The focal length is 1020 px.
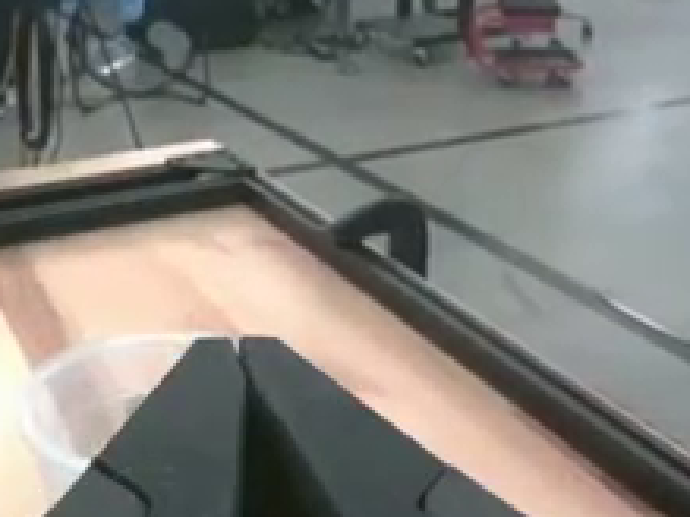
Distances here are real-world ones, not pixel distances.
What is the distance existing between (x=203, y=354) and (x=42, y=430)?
1.006 feet

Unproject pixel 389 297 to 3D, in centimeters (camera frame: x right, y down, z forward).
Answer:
(2.4, 2.4, 67.1)

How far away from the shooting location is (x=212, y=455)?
0.077 m

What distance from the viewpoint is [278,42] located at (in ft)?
16.532

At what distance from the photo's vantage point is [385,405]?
0.565 m

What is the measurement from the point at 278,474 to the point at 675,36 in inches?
211.59

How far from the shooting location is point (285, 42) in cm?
504.1

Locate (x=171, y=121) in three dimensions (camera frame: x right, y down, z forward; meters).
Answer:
(-0.656, -0.515, 3.784)

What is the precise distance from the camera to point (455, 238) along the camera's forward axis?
9.967 ft

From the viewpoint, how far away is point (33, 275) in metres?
0.704

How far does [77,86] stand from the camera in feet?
12.388

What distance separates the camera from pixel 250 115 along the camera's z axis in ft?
13.322

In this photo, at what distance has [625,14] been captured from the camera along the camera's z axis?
215.13 inches

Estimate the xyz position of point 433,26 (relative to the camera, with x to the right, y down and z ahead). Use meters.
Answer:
(0.382, -1.070, 4.823)
